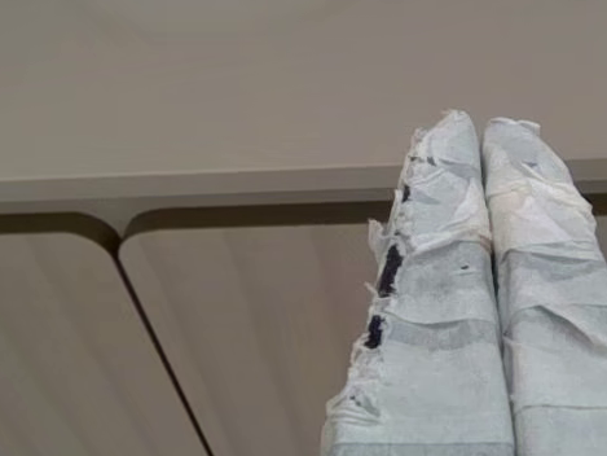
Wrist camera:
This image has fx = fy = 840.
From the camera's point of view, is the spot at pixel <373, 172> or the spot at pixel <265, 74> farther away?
spot at pixel <265, 74>

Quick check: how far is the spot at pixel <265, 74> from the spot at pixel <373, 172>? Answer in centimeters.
9.3

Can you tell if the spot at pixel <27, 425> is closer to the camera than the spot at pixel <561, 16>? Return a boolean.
False

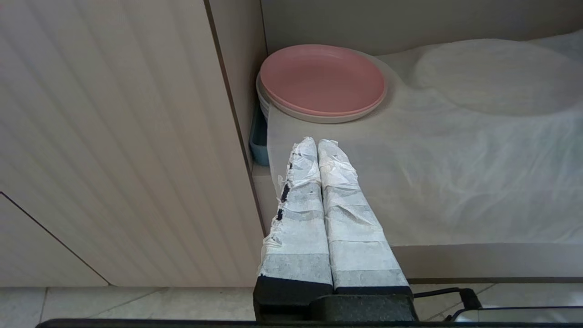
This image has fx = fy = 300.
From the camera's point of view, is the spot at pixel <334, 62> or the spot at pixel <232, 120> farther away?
spot at pixel <334, 62>

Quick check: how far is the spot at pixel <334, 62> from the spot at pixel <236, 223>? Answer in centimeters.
32.1

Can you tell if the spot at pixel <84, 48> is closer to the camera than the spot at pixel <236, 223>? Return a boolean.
True

